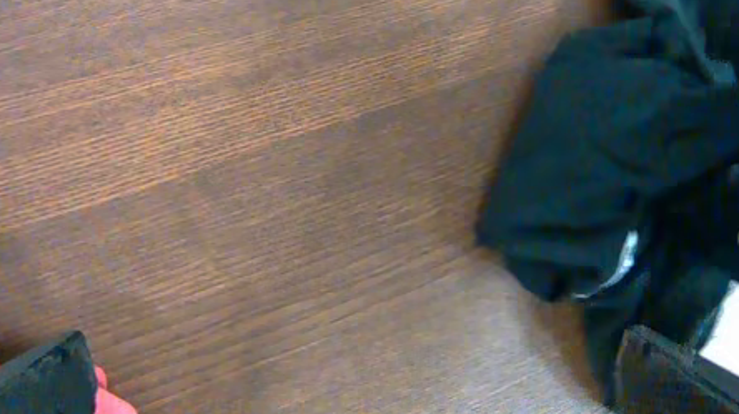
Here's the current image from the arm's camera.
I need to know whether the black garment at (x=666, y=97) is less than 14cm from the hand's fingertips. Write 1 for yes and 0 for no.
0
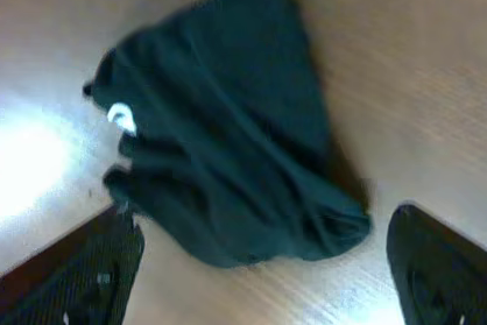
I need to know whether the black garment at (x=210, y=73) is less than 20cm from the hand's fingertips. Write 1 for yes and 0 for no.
1
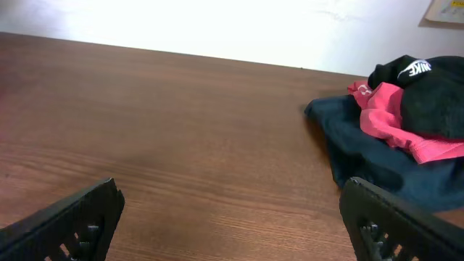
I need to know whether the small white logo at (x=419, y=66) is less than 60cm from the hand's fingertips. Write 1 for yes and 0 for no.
1
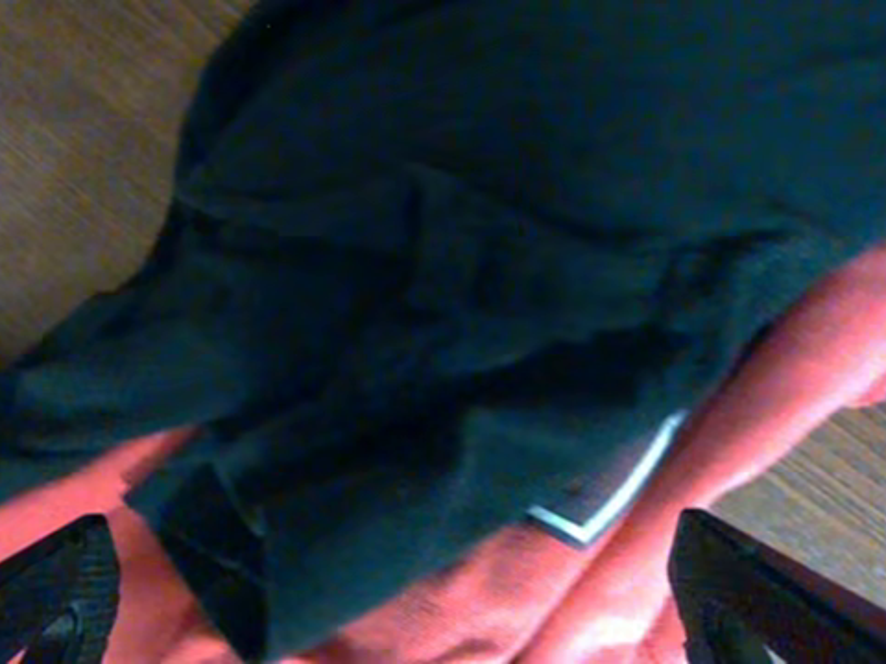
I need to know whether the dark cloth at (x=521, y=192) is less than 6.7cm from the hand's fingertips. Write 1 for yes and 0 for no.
0
